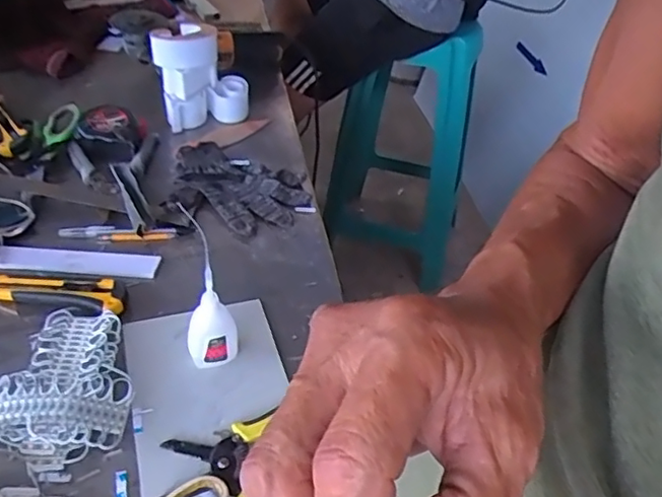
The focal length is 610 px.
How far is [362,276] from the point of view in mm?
1662

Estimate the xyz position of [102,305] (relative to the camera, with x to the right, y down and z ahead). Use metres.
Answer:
(-0.224, 0.056, 0.596)

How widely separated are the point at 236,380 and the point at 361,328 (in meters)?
0.404

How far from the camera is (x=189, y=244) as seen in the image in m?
0.696

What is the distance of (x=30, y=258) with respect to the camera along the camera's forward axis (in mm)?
653

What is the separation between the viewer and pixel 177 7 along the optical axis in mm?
1164

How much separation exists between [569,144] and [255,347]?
13.55 inches

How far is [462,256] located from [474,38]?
0.700 meters

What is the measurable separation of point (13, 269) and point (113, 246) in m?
0.102

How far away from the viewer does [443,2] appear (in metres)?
1.307

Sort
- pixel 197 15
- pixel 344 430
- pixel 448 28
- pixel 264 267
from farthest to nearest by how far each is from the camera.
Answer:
1. pixel 448 28
2. pixel 197 15
3. pixel 264 267
4. pixel 344 430

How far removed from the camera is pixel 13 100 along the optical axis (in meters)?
0.998

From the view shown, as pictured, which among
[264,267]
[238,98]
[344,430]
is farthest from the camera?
[238,98]

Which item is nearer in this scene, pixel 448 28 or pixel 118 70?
pixel 118 70

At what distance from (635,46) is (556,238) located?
102 mm

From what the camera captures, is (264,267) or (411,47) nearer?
(264,267)

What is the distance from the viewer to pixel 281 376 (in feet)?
1.883

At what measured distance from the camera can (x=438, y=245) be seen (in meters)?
1.802

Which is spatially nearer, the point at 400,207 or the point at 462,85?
the point at 462,85

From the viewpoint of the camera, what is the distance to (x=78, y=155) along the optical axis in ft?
2.584

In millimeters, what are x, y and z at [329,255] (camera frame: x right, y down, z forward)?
(-2, 8, 707)

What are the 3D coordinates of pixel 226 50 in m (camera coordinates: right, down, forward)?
(-0.172, -0.329, 1.011)

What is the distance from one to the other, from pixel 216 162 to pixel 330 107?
32.05 inches
